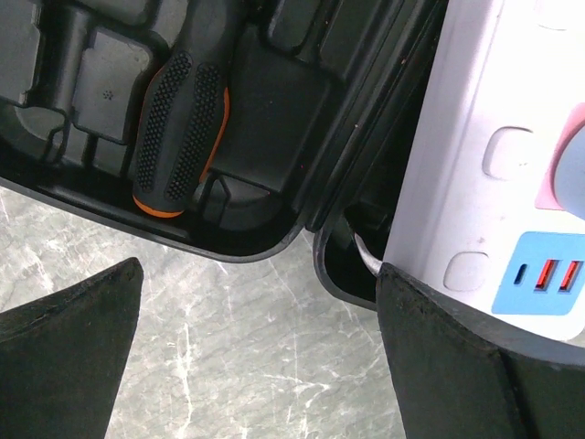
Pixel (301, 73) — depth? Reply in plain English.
From where the picture was taken, pixel (301, 73) is about 15.4 cm away.
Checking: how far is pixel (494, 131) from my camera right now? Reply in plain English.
Seen from the camera, pixel (494, 131) lies at a depth of 11.8 cm.
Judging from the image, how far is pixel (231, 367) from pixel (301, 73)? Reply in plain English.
A string stretched from pixel (231, 367) to pixel (301, 73) would measure 17.8 cm.
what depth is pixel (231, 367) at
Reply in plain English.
The z-distance from the camera to pixel (231, 367) is 24.2 cm.
